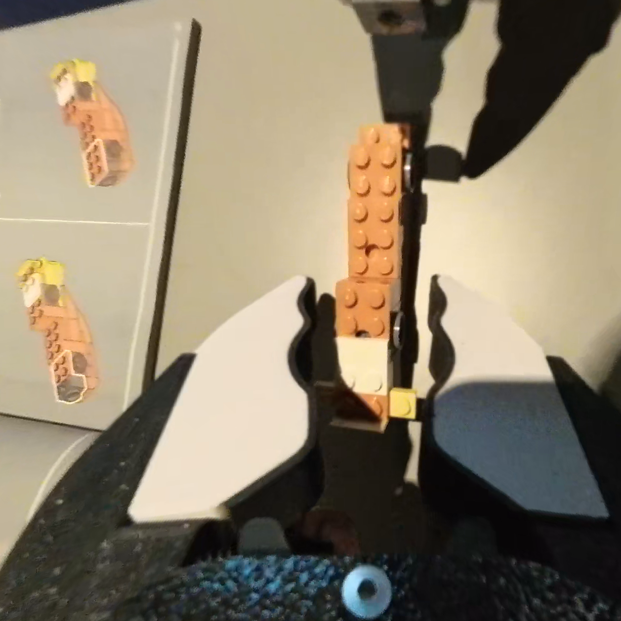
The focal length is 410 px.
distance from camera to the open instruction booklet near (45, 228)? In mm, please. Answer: 209
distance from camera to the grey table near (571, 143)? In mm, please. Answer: 130
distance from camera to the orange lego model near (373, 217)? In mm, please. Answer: 123
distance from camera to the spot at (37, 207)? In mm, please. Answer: 212
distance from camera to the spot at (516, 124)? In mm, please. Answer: 138
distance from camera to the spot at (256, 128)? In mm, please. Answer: 178
